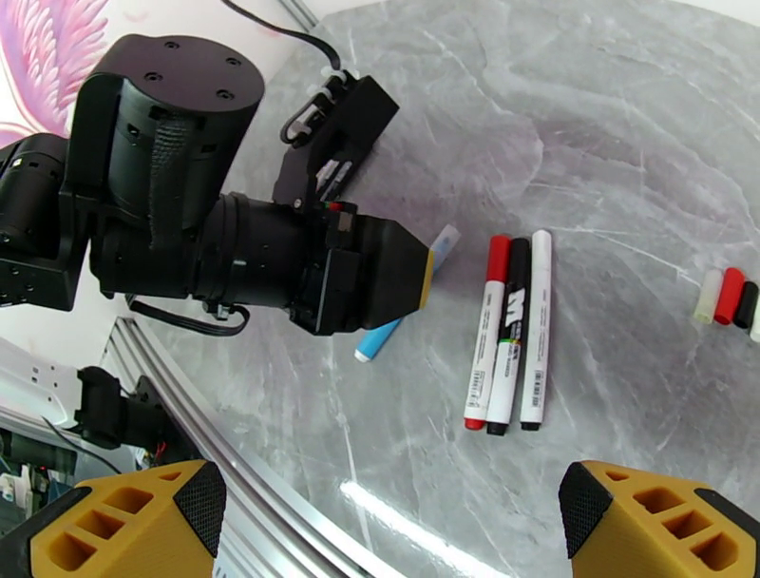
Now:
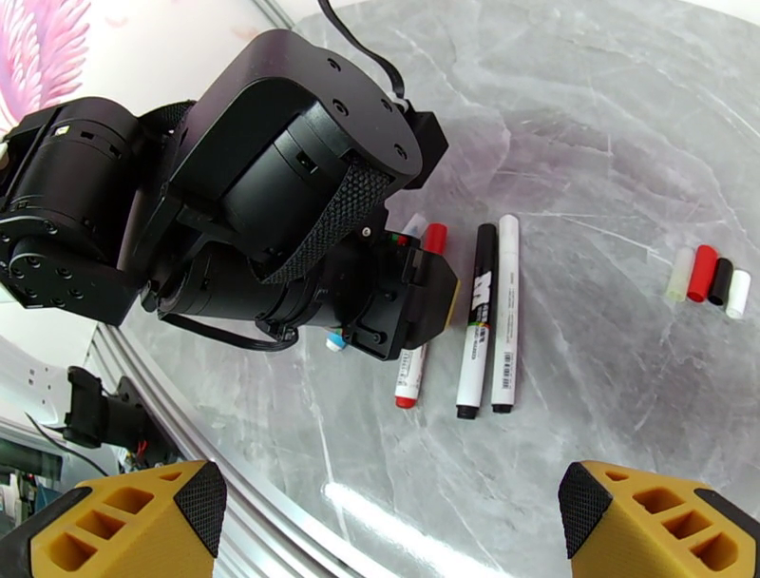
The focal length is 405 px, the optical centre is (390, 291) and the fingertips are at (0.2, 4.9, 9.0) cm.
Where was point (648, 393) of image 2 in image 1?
[672, 414]
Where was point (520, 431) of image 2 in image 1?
[546, 448]
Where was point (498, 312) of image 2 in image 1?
[530, 329]
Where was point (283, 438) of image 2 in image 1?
[308, 446]
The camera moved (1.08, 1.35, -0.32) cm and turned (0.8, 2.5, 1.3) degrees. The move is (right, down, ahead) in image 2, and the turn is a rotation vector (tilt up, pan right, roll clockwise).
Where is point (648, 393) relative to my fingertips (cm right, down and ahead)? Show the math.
Same point in image 1: (672, 414)
Lens distortion: too large to triangulate
Depth by eye ~ 21.4 cm
Right of the camera ~ 16.9 cm
Down from the camera ~ 6.6 cm
From the fingertips = (right, down, depth) - fingertips = (16.9, 6.6, 21.4) - (0.2, 4.9, 9.0) = (16.7, 1.7, 12.4) cm
If I closed now, would that point be between the fingertips? no
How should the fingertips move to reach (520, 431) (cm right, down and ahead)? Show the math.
Same point in image 1: (546, 448)
Lens distortion: too large to triangulate
Depth by eye ~ 24.7 cm
Right of the camera ~ 8.7 cm
Down from the camera ~ 9.3 cm
From the fingertips = (right, down, depth) - fingertips = (8.7, 9.3, 24.7) - (0.2, 4.9, 9.0) = (8.5, 4.4, 15.7) cm
If I closed now, would that point be between the fingertips? no
